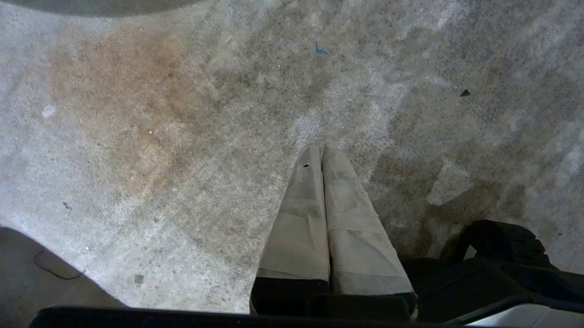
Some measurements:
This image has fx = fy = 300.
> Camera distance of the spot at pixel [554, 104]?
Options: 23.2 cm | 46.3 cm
46.3 cm
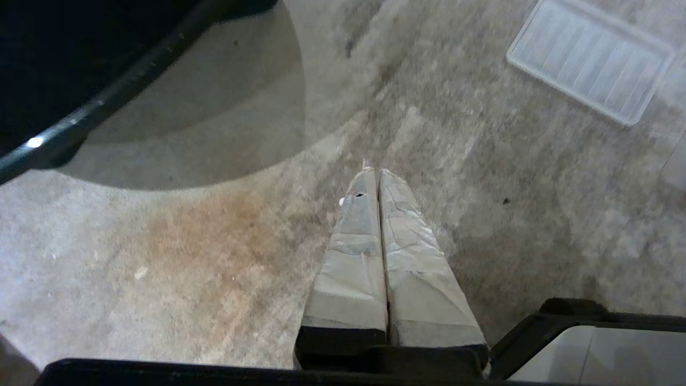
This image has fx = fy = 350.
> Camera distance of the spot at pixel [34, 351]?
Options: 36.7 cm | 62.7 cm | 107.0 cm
62.7 cm
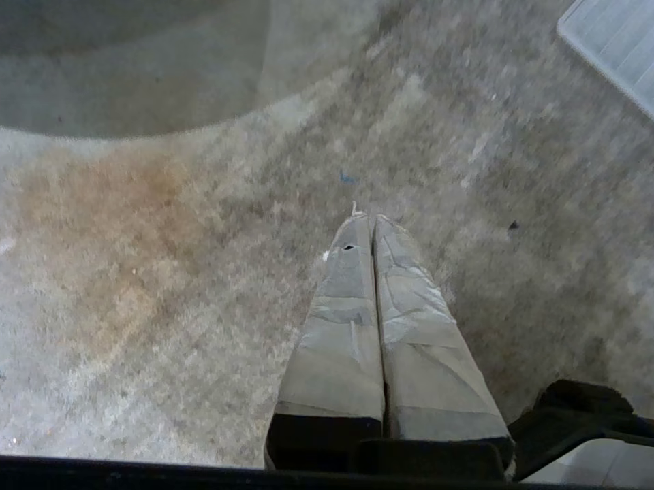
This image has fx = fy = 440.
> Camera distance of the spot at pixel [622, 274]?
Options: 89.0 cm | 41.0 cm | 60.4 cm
60.4 cm
